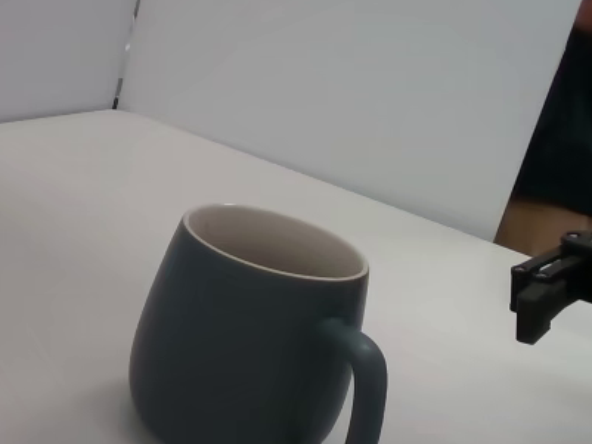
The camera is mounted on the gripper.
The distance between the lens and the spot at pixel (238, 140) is 35in.
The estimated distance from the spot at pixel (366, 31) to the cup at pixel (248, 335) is 21in.
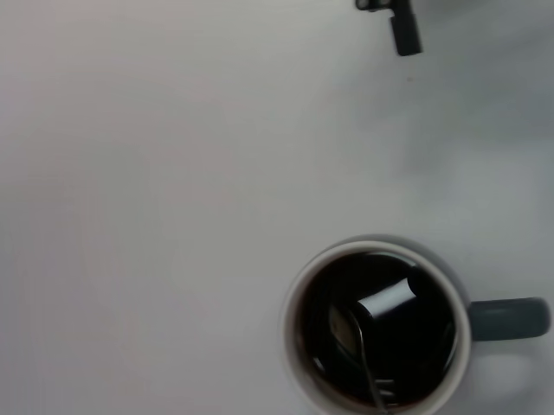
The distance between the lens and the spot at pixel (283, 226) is 13in.
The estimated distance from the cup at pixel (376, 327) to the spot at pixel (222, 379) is 5in.
